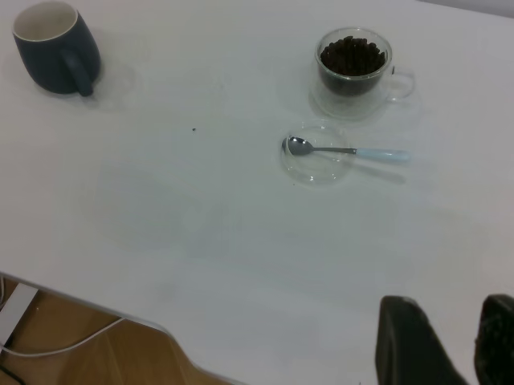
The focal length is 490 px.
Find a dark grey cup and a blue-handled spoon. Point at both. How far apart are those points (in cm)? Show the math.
Dark grey cup: at (54, 47), depth ~ 57.2 cm
Blue-handled spoon: at (345, 149), depth ~ 57.5 cm
Gap across the image ~ 35.9 cm
Depth gap = 57.5 - 57.2 = 0.3 cm
Straight-line distance = sqrt(gap across the image**2 + depth gap**2) = sqrt(35.9**2 + 0.3**2) = 35.9 cm
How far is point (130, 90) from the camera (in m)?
0.638
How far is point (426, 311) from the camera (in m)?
0.472
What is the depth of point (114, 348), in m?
1.317
